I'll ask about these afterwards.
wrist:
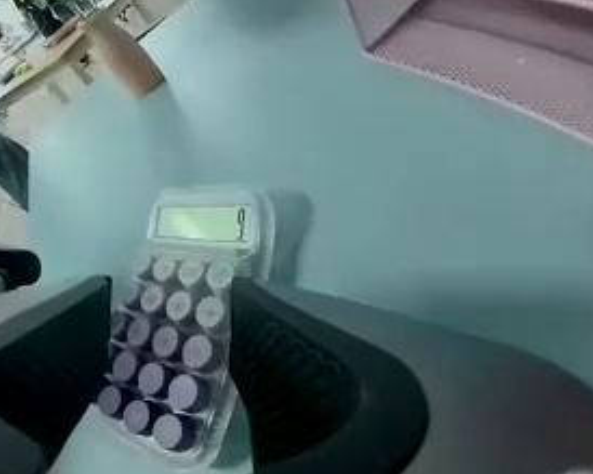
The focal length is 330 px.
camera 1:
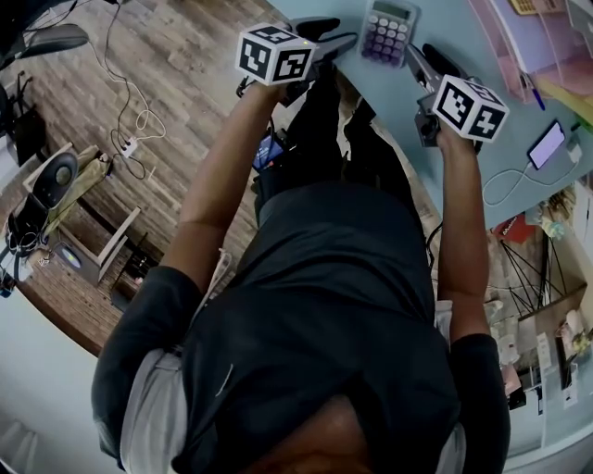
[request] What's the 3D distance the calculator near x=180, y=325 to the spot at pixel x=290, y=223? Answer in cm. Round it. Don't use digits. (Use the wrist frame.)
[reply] nine centimetres
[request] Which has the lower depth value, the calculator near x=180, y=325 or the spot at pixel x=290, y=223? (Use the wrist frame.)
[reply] the calculator near x=180, y=325
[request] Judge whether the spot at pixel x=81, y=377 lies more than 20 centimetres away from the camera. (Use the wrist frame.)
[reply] no
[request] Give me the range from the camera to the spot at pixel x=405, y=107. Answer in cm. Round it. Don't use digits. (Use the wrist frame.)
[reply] twenty-two centimetres
